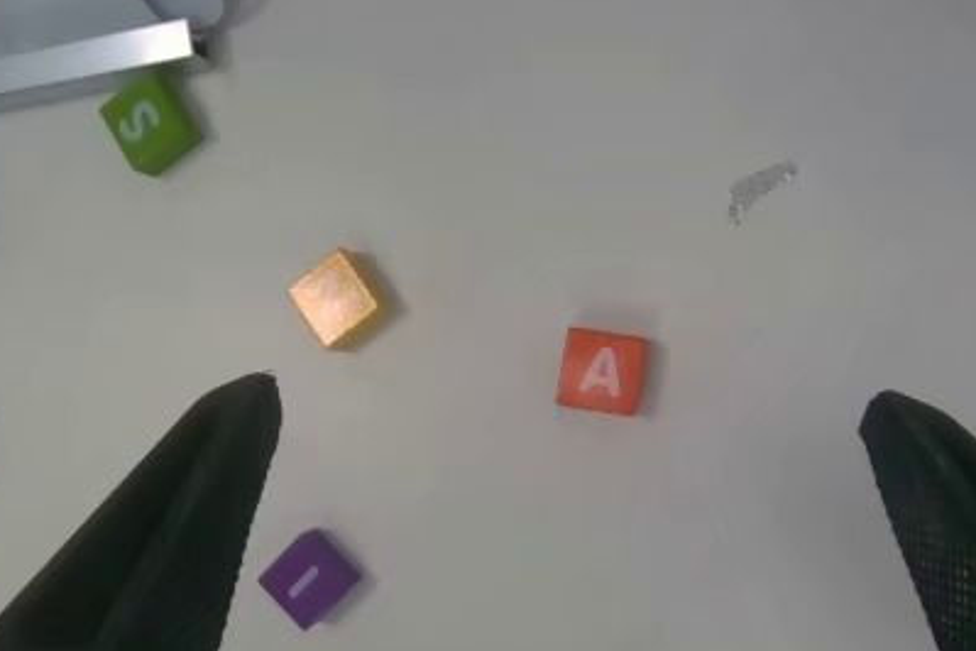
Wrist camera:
> Suppose the camera faces due south. Is the orange block located at column 602, row 353 on the east or west side of the yellow block located at column 331, row 292?
a) west
b) east
a
> If this image were rotated 180 degrees, on which side of the orange block located at column 602, row 353 would the yellow block located at column 331, row 292 be, left or right?
a) right
b) left
a
